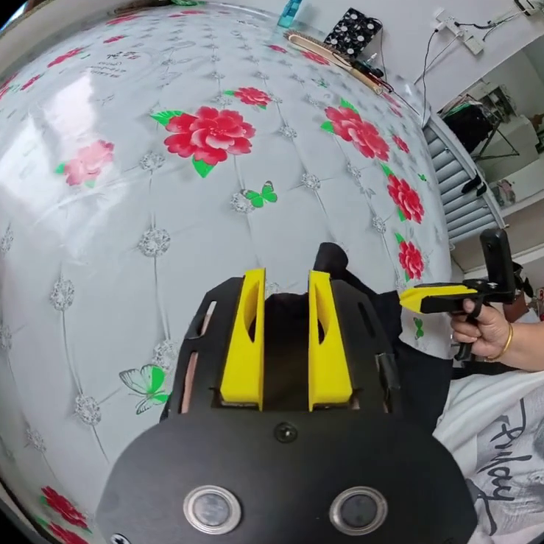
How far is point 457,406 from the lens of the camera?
0.250 meters

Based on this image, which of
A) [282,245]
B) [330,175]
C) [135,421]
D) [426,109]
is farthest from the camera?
[426,109]

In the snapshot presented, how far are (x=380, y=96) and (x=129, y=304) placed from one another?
110.8cm

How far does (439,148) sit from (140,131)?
1718mm

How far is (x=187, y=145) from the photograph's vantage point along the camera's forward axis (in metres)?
0.252

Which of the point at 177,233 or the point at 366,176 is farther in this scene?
the point at 366,176

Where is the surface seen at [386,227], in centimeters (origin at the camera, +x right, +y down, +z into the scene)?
(20.5, -8.1, 33.3)

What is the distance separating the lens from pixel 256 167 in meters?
0.276

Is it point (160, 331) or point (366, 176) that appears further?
point (366, 176)

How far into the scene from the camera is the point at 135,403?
0.152 m

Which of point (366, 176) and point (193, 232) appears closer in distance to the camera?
point (193, 232)

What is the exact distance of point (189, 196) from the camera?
0.232 metres

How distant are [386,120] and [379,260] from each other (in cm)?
60.4

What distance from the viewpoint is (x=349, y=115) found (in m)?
0.440

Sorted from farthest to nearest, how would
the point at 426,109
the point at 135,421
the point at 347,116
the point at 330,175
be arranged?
the point at 426,109 > the point at 347,116 > the point at 330,175 > the point at 135,421

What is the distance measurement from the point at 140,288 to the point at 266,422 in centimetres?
19.2

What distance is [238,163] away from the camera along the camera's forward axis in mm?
269

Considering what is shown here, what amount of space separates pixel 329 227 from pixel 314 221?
24mm

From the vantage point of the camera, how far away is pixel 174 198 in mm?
225

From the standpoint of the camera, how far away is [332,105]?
1.403 feet

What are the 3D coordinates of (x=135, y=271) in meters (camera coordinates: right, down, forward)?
(-0.141, -0.001, 0.190)

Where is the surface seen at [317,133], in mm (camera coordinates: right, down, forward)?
(86, -277, 354)

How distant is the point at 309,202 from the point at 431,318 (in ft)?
1.006
